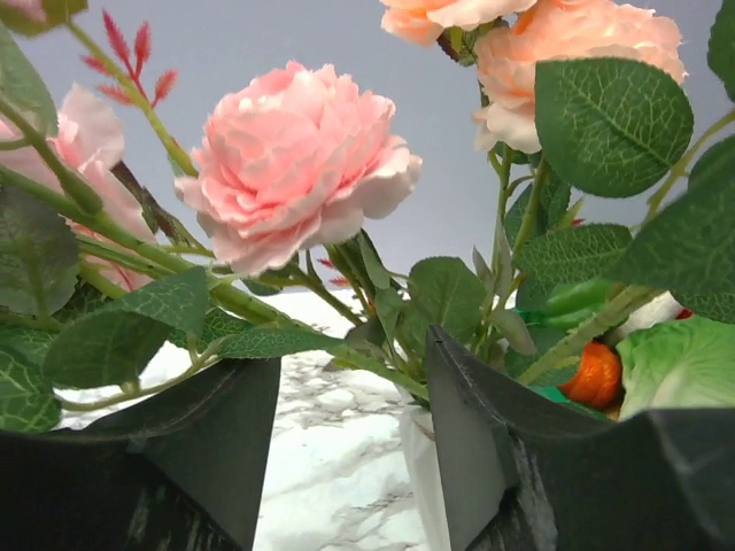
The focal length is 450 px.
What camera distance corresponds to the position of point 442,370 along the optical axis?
11.6 centimetres

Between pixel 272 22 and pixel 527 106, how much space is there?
381 mm

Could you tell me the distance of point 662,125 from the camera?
11.7 cm

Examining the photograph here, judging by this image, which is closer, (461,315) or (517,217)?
(461,315)

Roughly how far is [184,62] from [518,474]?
547 mm

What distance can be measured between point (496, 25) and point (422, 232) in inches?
17.89

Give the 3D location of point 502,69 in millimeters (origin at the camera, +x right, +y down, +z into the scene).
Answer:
(47, -75, 161)

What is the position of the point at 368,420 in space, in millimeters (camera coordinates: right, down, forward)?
(-3, 160, 506)

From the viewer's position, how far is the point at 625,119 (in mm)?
117

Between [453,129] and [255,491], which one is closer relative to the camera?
[255,491]

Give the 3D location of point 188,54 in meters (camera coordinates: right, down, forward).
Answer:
(-0.195, -0.240, 0.479)

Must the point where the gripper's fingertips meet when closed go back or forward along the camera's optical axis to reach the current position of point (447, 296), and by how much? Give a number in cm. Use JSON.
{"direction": "forward", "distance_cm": 3.9}

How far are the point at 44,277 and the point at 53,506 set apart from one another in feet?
0.234

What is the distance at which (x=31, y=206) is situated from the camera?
0.098m

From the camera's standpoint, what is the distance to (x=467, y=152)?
0.528m

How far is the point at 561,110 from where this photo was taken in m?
0.123

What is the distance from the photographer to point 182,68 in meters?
0.489

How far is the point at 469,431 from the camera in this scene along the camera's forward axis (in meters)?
0.086

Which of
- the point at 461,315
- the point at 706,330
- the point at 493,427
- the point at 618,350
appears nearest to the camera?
the point at 493,427

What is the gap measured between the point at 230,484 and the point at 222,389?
0.070ft

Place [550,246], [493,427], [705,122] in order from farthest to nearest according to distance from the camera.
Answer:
[705,122]
[550,246]
[493,427]

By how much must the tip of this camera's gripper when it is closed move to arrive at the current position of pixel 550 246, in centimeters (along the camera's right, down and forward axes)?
(7.4, -3.2, 2.1)

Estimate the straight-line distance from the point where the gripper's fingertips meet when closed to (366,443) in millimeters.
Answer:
371

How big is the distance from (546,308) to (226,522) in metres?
0.424

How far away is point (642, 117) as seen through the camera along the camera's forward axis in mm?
117

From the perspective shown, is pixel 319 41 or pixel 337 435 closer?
pixel 319 41

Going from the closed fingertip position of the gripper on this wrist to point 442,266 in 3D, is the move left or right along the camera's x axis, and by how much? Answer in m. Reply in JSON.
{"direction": "right", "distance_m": 0.035}
